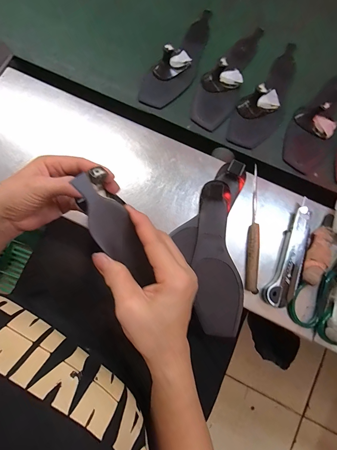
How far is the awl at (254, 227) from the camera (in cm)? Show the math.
Edges: (255, 164), (250, 293)
True span ≈ 19.5 cm
Span in the image = √((255 − 250)² + (293 − 164)²) = 129 px
Focal length ≈ 260 px
Depth = focal length × true span ÷ span in the image = 260 × 19.5 ÷ 129 = 39.3 cm
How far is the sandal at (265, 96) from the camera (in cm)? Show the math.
Edges: (295, 61), (227, 141)
True span ≈ 18.4 cm
Span in the image = √((295 − 227)² + (141 − 61)²) = 105 px
Depth = focal length × true span ÷ span in the image = 260 × 18.4 ÷ 105 = 45.6 cm
